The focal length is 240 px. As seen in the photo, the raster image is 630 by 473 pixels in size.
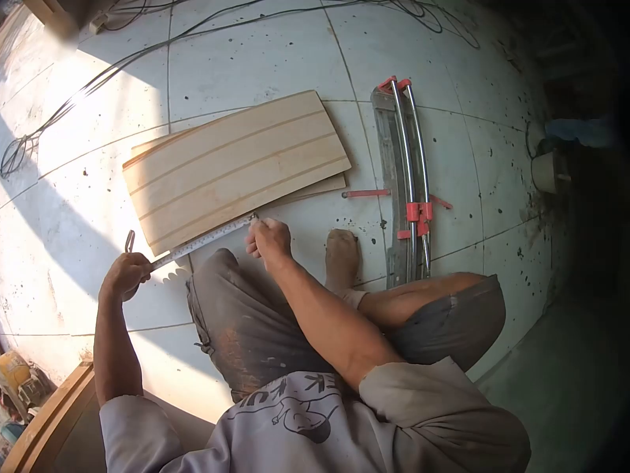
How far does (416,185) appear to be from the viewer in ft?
2.249

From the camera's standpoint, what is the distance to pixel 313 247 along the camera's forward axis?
598 mm

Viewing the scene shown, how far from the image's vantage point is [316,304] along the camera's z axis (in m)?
0.350

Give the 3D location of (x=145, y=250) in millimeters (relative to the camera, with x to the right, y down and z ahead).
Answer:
(-413, 32, 488)

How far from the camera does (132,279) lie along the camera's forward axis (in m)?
0.346

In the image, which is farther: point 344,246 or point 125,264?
point 344,246

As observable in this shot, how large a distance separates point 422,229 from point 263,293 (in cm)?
43.1

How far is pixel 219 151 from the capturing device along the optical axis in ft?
1.550

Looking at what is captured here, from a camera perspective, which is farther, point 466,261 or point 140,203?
point 466,261

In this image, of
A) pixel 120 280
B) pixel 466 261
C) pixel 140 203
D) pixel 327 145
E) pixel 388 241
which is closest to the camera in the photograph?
pixel 120 280

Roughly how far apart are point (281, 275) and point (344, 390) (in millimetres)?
209

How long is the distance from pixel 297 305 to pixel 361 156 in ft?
1.440

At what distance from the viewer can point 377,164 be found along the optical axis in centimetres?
63.6

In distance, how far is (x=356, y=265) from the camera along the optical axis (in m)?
0.617

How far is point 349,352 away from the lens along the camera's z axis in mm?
306

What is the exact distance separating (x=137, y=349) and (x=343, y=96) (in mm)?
916

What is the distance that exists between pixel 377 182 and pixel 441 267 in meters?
0.375

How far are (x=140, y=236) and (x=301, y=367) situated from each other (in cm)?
47.7

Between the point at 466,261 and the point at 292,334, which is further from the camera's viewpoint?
the point at 466,261

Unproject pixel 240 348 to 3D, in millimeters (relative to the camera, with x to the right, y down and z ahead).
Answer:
(-130, 201, 388)

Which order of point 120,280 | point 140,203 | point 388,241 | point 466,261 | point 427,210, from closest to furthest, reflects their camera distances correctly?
1. point 120,280
2. point 140,203
3. point 427,210
4. point 388,241
5. point 466,261

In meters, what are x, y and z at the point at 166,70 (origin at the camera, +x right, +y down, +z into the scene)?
(-0.385, -0.456, 0.445)

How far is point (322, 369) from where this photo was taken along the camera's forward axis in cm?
38.4
